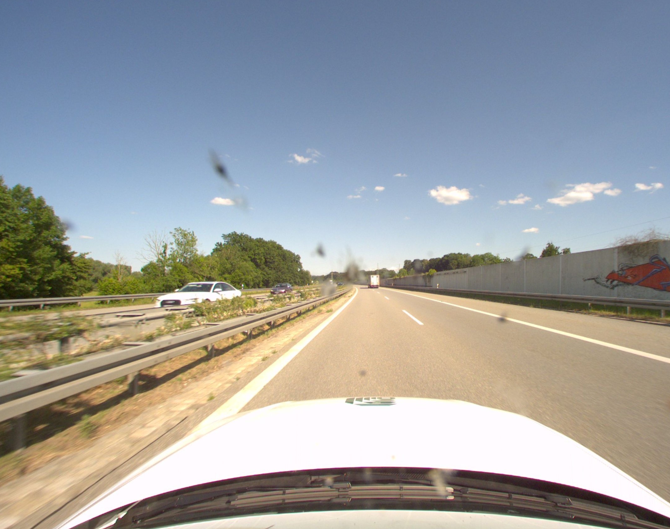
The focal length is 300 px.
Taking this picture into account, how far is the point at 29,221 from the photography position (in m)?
33.9

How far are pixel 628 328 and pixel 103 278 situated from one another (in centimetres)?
5944

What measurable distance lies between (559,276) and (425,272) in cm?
3579

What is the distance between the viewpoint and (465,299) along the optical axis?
77.8ft

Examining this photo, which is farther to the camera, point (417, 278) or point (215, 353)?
point (417, 278)

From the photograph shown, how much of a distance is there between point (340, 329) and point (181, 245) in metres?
68.8

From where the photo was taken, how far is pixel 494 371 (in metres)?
4.78

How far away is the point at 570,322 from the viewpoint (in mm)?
9800

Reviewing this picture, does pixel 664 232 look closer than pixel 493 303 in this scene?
Yes

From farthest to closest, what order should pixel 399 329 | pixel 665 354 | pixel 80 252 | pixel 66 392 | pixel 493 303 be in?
pixel 80 252 > pixel 493 303 > pixel 399 329 > pixel 665 354 > pixel 66 392

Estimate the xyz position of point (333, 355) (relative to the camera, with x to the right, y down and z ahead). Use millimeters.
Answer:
(10, 1910, 6435)

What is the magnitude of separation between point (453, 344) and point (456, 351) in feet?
2.57

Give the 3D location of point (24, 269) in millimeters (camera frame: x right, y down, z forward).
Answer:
(-26695, 549, 29583)

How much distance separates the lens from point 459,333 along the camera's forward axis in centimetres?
839

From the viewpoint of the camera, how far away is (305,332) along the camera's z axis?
969 centimetres

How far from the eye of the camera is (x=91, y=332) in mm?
4691

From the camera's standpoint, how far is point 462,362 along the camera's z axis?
5.41 meters

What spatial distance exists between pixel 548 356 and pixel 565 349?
3.25 feet

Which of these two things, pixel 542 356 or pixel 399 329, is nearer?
pixel 542 356

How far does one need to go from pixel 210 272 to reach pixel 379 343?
7735 cm

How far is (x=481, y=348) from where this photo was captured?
649 centimetres

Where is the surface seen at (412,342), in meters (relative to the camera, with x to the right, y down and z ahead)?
(1.99, 1.94, 7.43)

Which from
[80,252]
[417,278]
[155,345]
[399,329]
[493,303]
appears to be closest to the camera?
[155,345]
